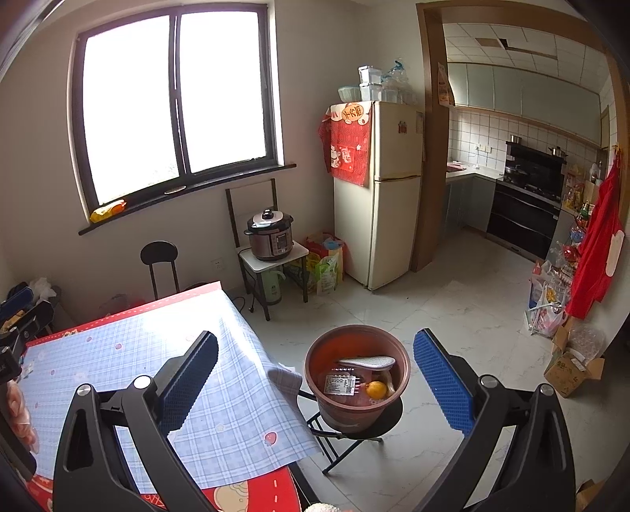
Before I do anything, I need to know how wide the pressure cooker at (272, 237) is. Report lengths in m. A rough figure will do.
0.29
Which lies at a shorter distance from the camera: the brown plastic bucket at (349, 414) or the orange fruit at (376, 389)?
brown plastic bucket
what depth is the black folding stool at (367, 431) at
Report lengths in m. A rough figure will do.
0.61
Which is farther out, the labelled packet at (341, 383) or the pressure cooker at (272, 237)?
pressure cooker
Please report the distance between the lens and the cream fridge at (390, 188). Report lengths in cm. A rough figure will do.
149
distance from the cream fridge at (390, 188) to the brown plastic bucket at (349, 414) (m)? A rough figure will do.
1.38
